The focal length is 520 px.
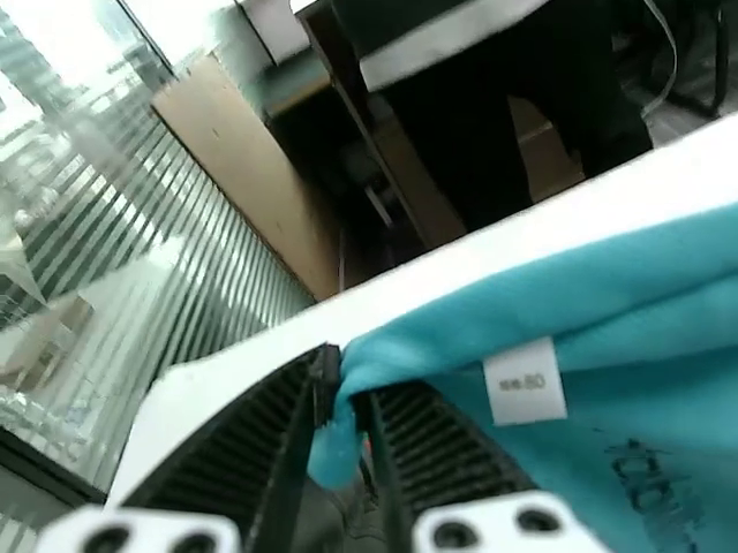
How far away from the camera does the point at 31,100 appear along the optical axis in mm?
836

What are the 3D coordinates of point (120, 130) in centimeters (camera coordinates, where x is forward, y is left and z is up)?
(101.1, 47.9, 28.3)

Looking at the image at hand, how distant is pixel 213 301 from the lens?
1044 millimetres

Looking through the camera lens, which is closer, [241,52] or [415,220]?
[415,220]

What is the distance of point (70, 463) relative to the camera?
68.0 cm

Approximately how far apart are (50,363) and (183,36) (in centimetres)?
104.3

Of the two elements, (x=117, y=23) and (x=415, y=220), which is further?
(x=415, y=220)

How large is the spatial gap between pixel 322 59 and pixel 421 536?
1244 millimetres

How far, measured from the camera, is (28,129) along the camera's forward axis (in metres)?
0.808

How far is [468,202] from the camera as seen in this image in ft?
3.696

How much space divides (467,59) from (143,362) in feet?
2.441

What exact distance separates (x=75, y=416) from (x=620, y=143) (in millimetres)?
1042

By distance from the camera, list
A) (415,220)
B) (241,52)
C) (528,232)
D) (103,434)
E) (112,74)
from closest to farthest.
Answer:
(528,232) → (103,434) → (112,74) → (415,220) → (241,52)

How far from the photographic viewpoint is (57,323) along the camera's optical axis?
0.743 metres

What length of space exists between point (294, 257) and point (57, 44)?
66.0 cm

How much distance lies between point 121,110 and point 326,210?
80.4 cm

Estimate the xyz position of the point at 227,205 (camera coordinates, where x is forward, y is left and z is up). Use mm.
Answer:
(1246, 336, 171)

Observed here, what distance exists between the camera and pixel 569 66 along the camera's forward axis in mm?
917

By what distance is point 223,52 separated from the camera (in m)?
1.657

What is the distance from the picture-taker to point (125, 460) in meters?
0.645

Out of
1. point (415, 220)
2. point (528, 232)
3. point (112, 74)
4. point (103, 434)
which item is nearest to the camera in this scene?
point (528, 232)

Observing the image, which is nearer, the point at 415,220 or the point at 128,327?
the point at 128,327

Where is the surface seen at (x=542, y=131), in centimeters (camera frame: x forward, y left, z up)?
(131.4, -43.8, 36.5)
